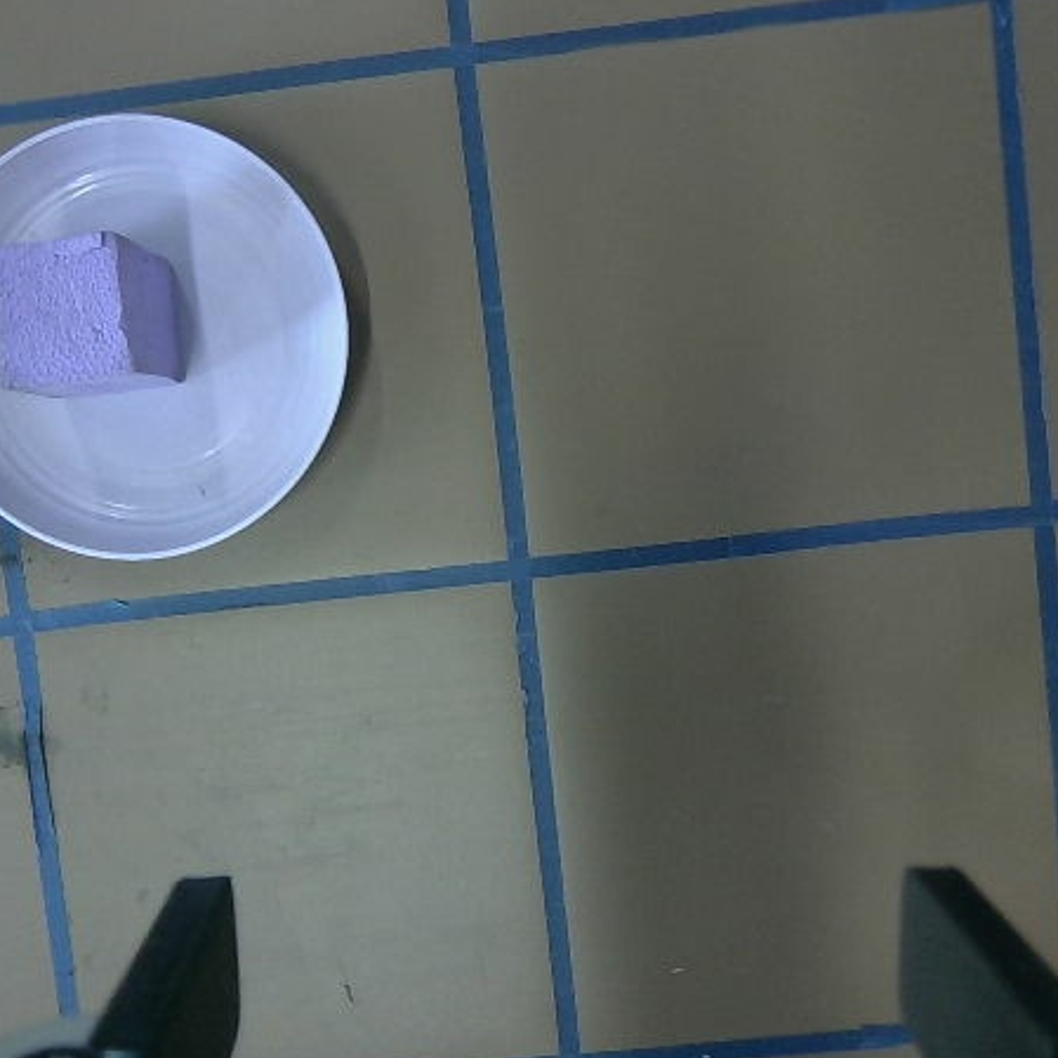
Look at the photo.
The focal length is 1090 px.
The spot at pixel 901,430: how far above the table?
approximately 0.0 cm
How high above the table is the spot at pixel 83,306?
approximately 6.6 cm
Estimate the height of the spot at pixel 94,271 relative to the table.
approximately 6.7 cm
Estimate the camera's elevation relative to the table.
approximately 50.9 cm
